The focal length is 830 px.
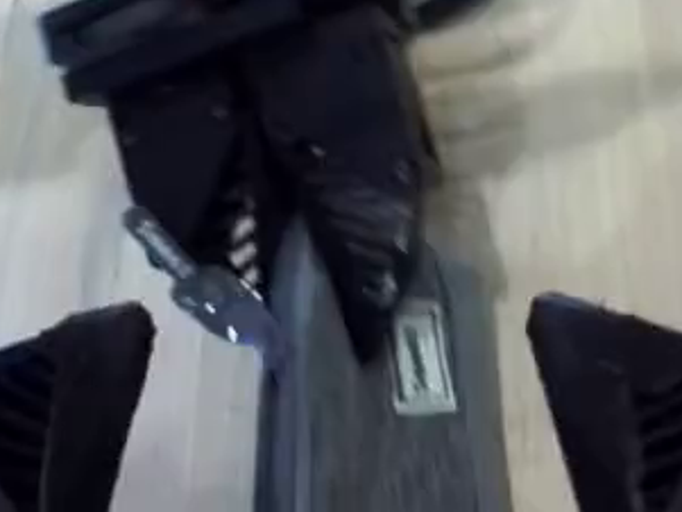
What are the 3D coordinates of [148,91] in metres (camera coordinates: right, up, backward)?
(-0.056, 0.048, -0.240)

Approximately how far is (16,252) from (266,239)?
0.201 meters

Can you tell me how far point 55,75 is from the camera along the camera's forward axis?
423 mm

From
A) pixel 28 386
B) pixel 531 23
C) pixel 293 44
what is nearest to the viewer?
pixel 28 386

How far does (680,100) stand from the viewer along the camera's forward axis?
31.2 centimetres

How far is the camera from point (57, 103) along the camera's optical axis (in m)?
0.417

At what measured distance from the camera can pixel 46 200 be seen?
40.0cm

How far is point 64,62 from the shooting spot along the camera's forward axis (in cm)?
23.5

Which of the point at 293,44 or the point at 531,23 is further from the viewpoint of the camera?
the point at 531,23

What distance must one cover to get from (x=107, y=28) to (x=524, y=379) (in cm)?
18.3

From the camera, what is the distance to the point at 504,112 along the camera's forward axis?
335 mm

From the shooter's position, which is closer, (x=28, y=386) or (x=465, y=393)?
(x=28, y=386)

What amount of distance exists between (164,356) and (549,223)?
0.551ft

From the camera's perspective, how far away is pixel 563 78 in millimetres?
331

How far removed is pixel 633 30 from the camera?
0.327 metres

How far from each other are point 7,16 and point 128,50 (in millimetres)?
263

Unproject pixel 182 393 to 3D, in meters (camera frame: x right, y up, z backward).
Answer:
(-0.066, -0.057, -0.345)

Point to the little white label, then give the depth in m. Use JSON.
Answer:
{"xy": [420, 359], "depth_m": 0.265}
